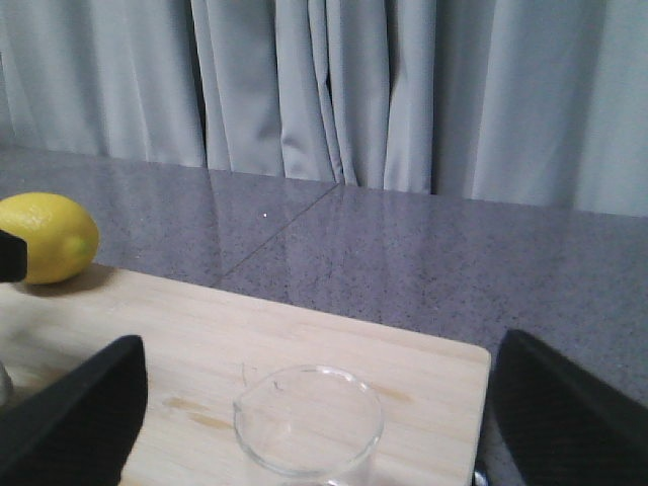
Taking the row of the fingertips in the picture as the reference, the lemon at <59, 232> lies above it.
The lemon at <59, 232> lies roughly 0.29 m from the fingertips.
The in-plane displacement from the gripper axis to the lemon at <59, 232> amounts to 0.18 m left and 0.05 m down.
